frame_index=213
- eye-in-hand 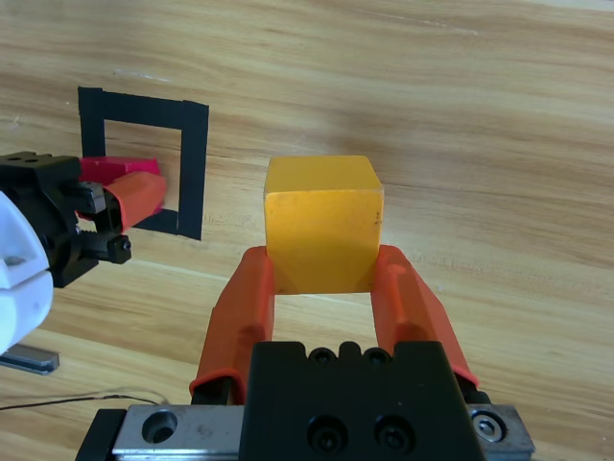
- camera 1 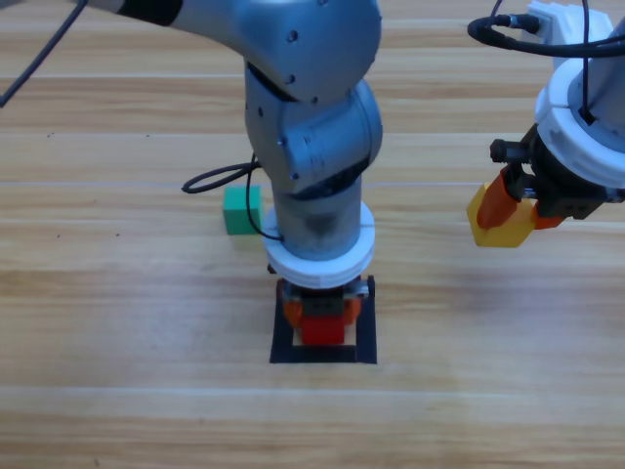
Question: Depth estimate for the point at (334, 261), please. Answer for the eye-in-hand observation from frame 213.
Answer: 13.7 cm

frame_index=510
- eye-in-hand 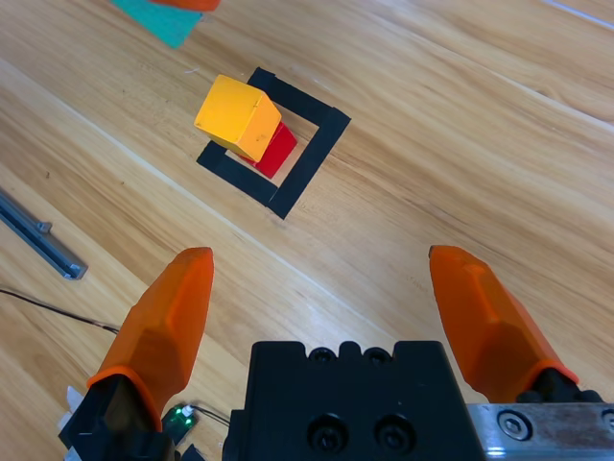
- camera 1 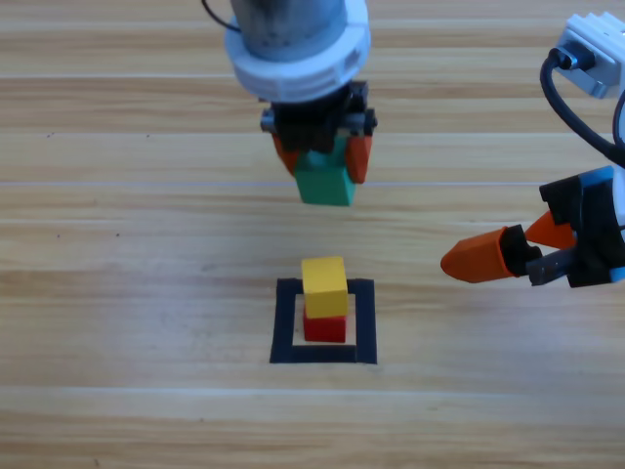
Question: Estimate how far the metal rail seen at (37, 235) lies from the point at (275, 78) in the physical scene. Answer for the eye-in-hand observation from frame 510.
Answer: 27.1 cm

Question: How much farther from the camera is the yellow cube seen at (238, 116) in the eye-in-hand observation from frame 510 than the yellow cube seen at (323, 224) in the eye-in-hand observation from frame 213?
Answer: 12.1 cm

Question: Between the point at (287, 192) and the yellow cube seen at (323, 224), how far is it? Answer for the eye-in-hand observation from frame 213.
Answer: 1.7 cm

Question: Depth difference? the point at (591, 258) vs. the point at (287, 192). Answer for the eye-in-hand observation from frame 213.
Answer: 13.3 cm

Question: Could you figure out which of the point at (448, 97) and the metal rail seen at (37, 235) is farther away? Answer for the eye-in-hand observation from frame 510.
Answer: the metal rail seen at (37, 235)

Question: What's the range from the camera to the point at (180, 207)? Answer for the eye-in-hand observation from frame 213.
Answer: 29.3 cm

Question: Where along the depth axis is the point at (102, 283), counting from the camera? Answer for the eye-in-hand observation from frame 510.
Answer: 35.3 cm

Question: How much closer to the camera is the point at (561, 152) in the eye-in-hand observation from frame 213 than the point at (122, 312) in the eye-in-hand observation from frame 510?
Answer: 10.5 cm

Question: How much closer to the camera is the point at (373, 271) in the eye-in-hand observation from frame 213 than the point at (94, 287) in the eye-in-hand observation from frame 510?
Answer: 21.5 cm

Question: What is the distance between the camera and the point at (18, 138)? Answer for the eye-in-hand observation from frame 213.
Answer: 29.6 cm

